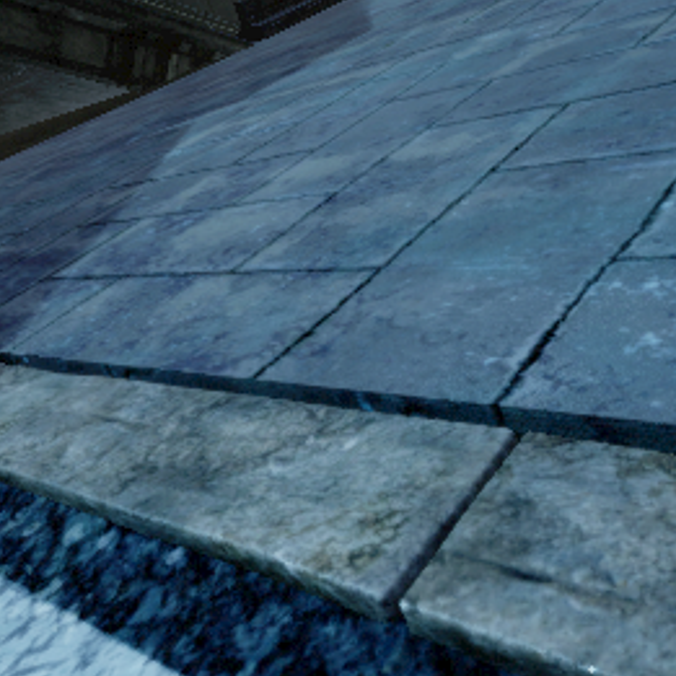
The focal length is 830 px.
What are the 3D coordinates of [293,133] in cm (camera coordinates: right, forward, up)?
(-17, 295, 75)

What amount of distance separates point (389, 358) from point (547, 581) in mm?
455

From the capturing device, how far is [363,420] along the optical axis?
1.12 m

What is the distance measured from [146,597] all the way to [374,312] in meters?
0.56

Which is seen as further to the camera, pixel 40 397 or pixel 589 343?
pixel 40 397

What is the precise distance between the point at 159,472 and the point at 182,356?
0.32 meters

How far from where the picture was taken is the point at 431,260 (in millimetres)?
1451

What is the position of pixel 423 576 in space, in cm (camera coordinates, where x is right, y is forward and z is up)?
(7, 84, -22)

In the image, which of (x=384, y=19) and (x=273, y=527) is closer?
(x=273, y=527)

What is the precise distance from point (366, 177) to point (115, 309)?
0.71 m

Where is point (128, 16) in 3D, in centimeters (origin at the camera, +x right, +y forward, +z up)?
(-187, 688, 285)

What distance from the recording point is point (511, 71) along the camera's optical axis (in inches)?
101

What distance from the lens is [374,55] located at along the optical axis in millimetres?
4013

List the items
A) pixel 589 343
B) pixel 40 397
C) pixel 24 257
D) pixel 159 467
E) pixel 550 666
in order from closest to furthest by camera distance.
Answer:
pixel 550 666 → pixel 589 343 → pixel 159 467 → pixel 40 397 → pixel 24 257

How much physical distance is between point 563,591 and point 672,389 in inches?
10.6

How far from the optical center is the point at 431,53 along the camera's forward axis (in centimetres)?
344

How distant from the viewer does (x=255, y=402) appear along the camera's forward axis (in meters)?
1.27

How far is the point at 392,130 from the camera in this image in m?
2.43

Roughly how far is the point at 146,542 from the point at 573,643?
1.92ft

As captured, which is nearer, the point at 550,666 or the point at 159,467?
the point at 550,666

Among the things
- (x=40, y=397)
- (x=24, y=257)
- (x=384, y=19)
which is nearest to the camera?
(x=40, y=397)

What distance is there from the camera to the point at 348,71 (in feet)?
12.7

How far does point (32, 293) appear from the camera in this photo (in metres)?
2.22
